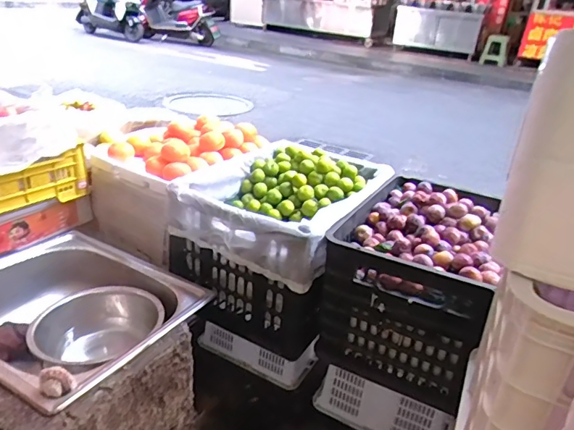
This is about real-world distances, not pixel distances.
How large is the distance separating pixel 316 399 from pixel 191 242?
461mm

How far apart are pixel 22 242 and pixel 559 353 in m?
1.103

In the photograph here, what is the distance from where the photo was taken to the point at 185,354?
79.9 cm

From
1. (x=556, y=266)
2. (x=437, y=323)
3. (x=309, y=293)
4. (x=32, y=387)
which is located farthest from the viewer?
(x=309, y=293)

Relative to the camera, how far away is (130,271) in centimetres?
100.6

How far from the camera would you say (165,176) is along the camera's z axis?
102.4 cm

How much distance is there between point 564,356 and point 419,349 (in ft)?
1.614

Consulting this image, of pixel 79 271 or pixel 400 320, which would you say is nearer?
pixel 400 320

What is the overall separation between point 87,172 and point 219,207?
1.586 ft

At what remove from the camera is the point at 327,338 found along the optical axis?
90.7 cm

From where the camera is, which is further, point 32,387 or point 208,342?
point 208,342

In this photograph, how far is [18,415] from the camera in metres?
0.611

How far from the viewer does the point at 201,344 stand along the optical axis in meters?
1.171

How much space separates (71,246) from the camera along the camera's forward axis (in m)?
1.044

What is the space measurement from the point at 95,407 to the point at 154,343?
14.5 centimetres

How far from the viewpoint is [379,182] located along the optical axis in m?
1.261

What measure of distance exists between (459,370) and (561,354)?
0.491 m

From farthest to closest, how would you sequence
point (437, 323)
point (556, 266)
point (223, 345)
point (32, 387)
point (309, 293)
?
point (223, 345) > point (309, 293) > point (437, 323) > point (32, 387) > point (556, 266)

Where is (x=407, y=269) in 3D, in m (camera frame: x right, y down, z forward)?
(0.210, 0.095, 0.775)

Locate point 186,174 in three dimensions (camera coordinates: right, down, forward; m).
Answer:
(-0.238, -0.097, 1.056)

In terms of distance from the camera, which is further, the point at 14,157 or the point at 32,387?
the point at 14,157

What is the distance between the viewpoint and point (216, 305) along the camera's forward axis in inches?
40.04

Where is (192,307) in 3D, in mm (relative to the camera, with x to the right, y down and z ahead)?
(-184, 180, 868)
